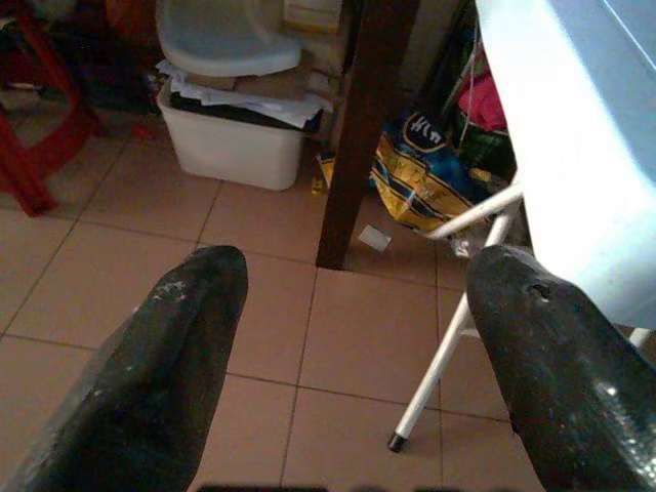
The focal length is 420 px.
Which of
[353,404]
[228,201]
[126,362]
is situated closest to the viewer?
[126,362]

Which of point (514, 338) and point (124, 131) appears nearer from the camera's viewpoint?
point (514, 338)

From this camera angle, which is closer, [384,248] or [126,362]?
[126,362]

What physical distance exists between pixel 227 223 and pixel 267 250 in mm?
112

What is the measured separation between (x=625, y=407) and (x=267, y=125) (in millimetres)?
855

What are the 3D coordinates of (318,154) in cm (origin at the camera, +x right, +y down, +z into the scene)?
(-2.9, -21.1, 95.2)

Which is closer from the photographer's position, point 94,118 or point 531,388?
point 531,388

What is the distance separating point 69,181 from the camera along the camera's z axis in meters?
0.938

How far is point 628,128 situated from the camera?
0.157 meters

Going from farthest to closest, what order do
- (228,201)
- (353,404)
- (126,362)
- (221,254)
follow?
(228,201)
(353,404)
(221,254)
(126,362)

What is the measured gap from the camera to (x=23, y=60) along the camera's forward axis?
866 mm

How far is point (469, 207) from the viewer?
2.894ft

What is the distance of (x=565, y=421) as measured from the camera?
61mm

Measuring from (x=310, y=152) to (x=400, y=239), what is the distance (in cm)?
30.4

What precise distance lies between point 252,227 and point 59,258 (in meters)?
0.393

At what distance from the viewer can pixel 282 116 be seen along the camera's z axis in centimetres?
84.7

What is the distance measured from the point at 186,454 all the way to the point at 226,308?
0.088ft

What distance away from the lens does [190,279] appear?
0.073 meters

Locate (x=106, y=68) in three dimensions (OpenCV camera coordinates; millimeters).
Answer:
(-529, -420, 975)

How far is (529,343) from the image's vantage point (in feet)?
0.232

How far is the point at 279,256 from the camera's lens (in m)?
0.910

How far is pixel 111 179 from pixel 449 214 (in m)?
0.766

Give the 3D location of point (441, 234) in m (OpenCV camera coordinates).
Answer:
(0.231, -0.026, 0.877)
